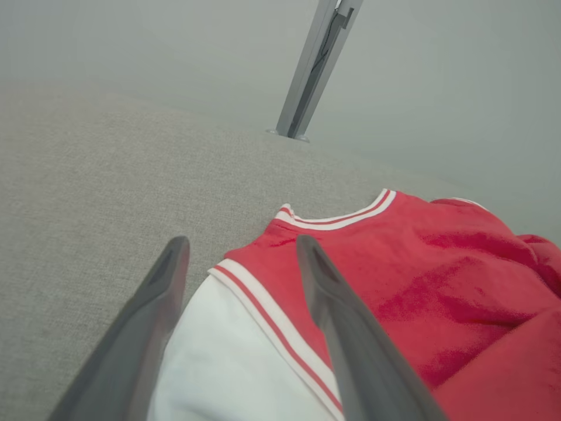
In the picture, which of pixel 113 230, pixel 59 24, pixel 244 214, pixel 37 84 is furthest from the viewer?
pixel 59 24

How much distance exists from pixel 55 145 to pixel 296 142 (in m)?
0.274

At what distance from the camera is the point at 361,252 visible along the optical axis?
0.677 ft

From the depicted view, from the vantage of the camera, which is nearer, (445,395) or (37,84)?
(445,395)

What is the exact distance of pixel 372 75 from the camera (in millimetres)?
610

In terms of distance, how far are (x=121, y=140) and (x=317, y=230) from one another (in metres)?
0.201

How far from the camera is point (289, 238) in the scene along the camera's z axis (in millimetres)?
215

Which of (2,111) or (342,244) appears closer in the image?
(342,244)

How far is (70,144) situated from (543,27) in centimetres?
80.3

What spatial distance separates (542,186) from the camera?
31.89 inches

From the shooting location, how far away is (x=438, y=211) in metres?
0.285

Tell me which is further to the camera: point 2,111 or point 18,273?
point 2,111

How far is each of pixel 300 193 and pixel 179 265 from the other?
0.668 feet

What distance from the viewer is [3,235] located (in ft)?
0.518

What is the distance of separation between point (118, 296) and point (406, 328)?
0.594 ft

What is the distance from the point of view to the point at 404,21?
54.7 centimetres

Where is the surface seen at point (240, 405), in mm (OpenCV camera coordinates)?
(-19, 91, 135)

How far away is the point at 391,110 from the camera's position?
663mm

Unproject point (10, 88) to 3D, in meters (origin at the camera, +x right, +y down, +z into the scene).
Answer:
(-0.298, -0.136, 0.280)

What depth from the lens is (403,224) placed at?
0.240 m

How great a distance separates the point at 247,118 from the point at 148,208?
1.628 ft

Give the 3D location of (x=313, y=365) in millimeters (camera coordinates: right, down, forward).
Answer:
(17, 82, 158)

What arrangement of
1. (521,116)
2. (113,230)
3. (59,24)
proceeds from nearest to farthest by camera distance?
(113,230) → (59,24) → (521,116)
